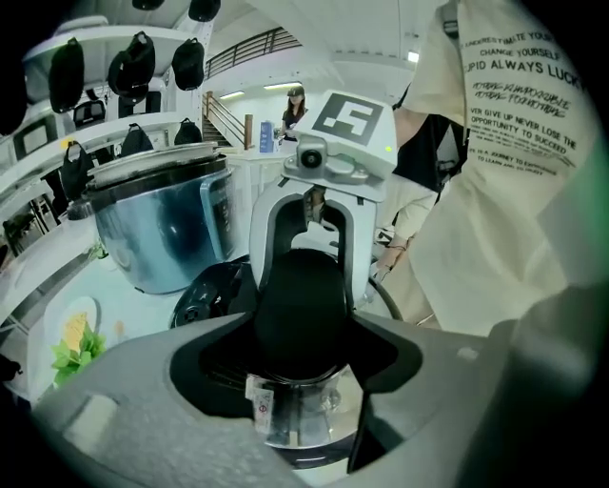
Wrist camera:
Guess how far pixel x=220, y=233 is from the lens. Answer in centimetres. 20.3 cm
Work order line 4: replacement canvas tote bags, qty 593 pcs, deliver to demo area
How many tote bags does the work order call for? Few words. 593 pcs
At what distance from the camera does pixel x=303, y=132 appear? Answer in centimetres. 10.7 cm
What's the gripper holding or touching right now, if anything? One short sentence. It appears to be at a clear container with a dark top, just below the jaws.
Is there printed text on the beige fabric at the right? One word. Yes
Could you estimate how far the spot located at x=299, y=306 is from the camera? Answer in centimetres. 9.6 cm
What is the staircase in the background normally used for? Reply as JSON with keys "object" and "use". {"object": "staircase", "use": "walking up or down between floors"}
